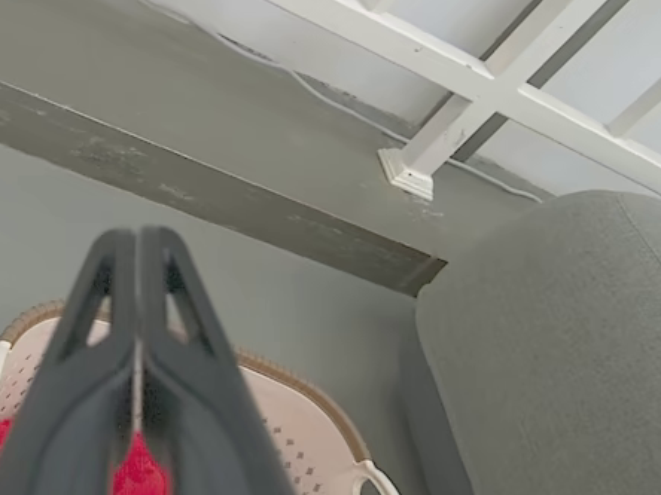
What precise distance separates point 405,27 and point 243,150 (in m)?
0.242

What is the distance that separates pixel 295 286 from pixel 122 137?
0.273m

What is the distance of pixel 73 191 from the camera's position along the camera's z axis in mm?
751

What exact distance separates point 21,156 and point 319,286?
38.8 centimetres

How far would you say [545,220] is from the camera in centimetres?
73.0

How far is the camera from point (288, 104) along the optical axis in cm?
102.5

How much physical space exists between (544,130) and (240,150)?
1.363ft

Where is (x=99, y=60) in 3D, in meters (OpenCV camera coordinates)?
(-0.265, -0.222, 0.819)

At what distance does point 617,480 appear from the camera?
58.4 centimetres

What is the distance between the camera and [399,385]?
882mm

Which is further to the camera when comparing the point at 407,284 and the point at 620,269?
the point at 407,284

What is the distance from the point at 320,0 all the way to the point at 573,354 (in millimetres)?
453

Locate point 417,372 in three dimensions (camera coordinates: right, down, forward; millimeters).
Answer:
(80, 123, 784)

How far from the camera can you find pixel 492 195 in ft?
4.029

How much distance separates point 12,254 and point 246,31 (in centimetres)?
57.0

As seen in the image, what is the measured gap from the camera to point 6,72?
0.696 meters

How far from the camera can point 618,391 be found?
60.9 cm

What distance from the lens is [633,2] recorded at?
1176 millimetres

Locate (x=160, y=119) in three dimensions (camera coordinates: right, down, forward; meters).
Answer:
(-0.188, -0.146, 0.810)
